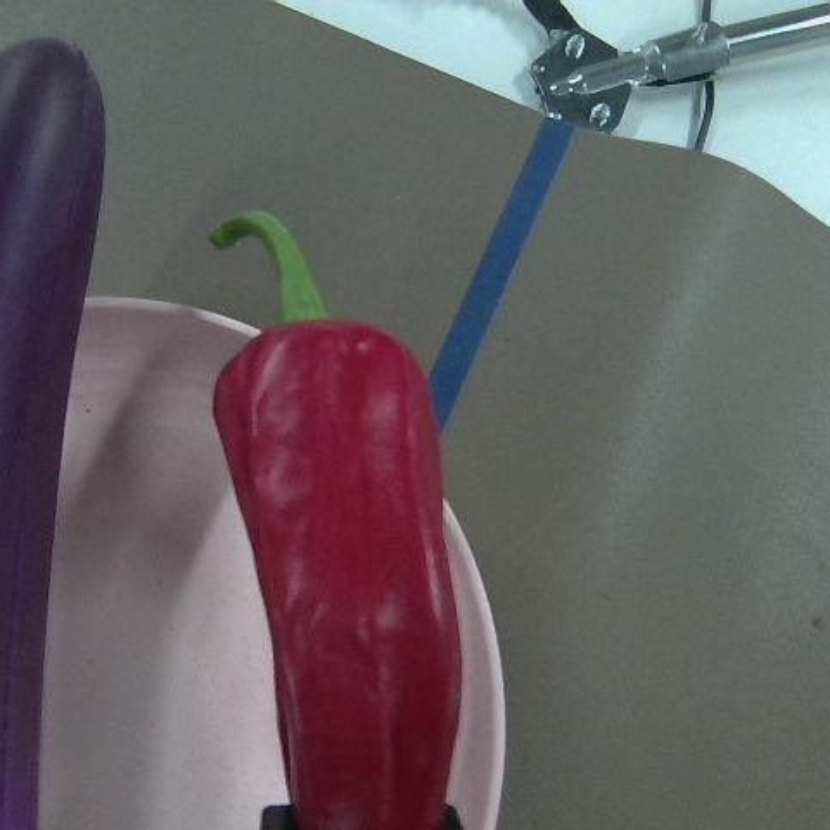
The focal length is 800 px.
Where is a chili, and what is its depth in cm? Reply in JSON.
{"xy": [346, 571], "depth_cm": 11.4}
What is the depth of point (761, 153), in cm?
36.9
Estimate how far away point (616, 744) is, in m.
0.21
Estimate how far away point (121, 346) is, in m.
0.21
